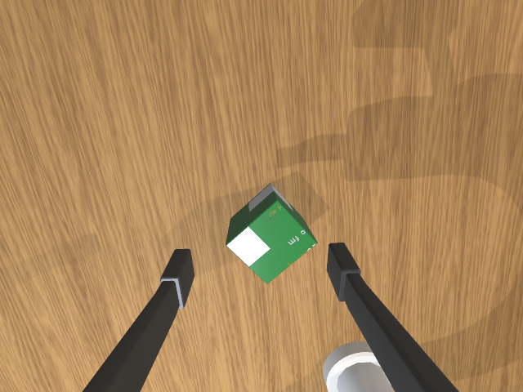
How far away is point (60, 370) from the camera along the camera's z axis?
328 millimetres

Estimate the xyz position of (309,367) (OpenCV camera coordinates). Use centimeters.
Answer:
(6.5, 23.3, 34.8)

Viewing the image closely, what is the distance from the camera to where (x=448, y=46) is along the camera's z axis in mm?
251

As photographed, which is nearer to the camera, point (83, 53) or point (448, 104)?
point (83, 53)

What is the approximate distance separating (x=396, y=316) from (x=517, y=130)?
0.835 ft

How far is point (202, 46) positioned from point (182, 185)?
136mm

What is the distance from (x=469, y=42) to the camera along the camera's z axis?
25.1cm

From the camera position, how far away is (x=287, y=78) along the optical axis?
25.1 cm

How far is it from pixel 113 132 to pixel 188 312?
0.22m

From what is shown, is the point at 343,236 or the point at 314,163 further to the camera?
the point at 343,236

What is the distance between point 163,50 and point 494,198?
389 millimetres

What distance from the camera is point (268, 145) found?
0.27 meters

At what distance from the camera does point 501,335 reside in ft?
1.15

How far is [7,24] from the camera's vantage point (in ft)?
0.74

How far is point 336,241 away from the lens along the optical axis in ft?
0.98

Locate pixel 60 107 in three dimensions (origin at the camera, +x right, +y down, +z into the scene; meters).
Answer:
(-0.193, -0.085, 0.247)

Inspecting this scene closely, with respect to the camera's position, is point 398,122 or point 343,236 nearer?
point 398,122
